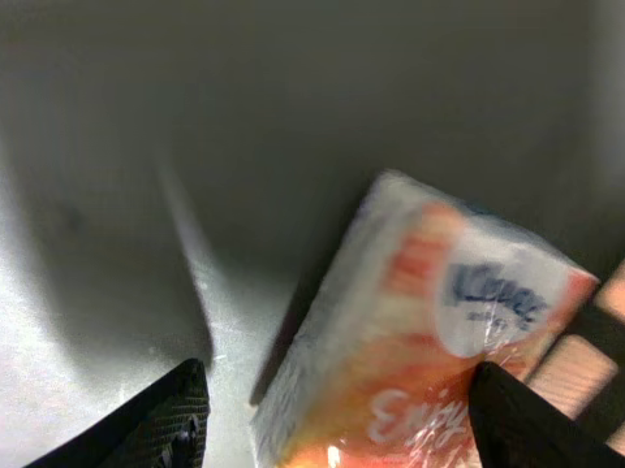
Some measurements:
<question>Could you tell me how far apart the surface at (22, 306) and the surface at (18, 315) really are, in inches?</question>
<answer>0.1 in</answer>
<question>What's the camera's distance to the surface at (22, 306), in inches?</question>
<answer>3.5 in</answer>
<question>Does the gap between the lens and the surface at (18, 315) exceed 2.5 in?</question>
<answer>yes</answer>
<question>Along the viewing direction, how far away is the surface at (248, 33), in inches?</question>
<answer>3.0 in</answer>
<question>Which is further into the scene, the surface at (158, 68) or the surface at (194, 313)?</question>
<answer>the surface at (194, 313)</answer>
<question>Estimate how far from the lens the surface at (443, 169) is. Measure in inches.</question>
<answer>3.7 in</answer>
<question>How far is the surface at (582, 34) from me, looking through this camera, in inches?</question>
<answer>3.4 in</answer>
